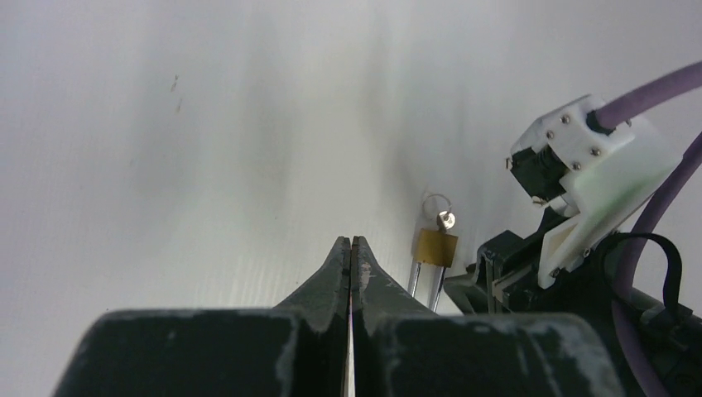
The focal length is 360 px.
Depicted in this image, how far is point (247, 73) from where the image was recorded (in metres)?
0.268

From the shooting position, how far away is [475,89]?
0.980ft

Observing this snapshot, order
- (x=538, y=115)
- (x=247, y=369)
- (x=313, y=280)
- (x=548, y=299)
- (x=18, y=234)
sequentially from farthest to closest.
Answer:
(x=538, y=115)
(x=18, y=234)
(x=548, y=299)
(x=313, y=280)
(x=247, y=369)

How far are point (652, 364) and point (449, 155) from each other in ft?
0.621

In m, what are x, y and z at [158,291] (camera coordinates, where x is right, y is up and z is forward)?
(-0.143, -0.066, 0.257)

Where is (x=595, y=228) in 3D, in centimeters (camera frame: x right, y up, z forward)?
(9.5, -1.2, 14.1)

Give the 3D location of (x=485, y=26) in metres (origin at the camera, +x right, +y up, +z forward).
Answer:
(0.109, 0.147, 0.301)

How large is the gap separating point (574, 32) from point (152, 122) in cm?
35.9

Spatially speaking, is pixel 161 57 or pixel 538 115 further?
pixel 538 115

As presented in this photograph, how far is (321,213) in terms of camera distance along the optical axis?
0.907 feet

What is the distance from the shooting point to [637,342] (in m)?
0.144

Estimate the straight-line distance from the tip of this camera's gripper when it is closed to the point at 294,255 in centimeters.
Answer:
13.4

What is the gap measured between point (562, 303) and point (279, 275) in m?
0.187

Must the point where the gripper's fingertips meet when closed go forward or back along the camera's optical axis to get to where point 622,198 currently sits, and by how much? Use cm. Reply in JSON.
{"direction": "back", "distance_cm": 2.1}

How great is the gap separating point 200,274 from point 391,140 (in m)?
0.177

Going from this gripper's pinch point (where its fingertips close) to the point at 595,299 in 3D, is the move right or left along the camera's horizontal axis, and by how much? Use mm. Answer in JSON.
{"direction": "right", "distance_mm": 111}

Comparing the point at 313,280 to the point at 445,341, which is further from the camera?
the point at 313,280

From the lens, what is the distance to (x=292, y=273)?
0.273 metres

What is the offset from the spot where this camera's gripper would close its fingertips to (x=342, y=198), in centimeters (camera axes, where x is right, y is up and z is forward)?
(-0.9, 2.0, 13.0)

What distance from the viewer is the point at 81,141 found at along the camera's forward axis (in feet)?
0.815

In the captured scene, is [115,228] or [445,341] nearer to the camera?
[445,341]

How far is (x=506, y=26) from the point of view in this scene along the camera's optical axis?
0.304 metres

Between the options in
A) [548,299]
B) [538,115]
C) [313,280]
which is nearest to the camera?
[313,280]

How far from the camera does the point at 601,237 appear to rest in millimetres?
151

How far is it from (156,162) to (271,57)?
4.52 inches

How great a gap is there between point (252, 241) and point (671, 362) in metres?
0.240

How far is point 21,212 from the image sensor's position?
0.793 feet
